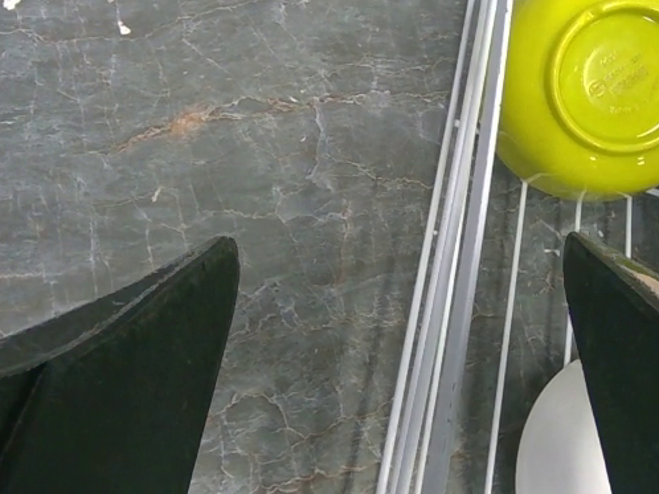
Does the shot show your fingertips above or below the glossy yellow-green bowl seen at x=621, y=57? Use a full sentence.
In the shot, the fingertips are below the glossy yellow-green bowl seen at x=621, y=57.
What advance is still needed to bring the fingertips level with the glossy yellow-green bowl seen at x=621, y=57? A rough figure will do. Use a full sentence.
To be level with the glossy yellow-green bowl seen at x=621, y=57, the gripper must still advance 93 millimeters.
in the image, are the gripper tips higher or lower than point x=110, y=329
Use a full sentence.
In the image, the gripper tips appear higher than point x=110, y=329.
